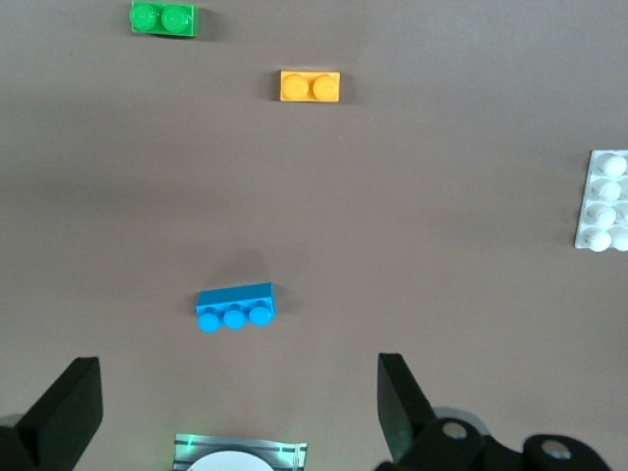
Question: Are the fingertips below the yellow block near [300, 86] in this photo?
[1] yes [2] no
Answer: 1

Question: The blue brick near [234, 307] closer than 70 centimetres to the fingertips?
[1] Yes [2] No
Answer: 1

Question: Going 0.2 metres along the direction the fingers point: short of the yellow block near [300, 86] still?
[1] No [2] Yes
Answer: 2

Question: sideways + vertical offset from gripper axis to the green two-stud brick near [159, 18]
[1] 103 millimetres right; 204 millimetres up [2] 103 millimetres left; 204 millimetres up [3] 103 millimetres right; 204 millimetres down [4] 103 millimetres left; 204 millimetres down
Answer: 2

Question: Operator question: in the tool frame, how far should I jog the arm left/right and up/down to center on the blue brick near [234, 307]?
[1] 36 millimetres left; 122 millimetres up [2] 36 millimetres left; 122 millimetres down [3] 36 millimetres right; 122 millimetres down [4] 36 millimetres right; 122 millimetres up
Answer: 2

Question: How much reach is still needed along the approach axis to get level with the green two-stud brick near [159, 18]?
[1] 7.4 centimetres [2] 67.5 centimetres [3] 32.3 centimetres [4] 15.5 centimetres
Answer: 3

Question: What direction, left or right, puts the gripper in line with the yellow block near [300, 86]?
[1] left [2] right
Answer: 2

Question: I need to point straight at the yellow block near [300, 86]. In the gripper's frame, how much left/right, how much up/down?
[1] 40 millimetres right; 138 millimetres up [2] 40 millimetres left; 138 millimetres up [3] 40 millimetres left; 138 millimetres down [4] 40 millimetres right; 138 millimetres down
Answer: 1

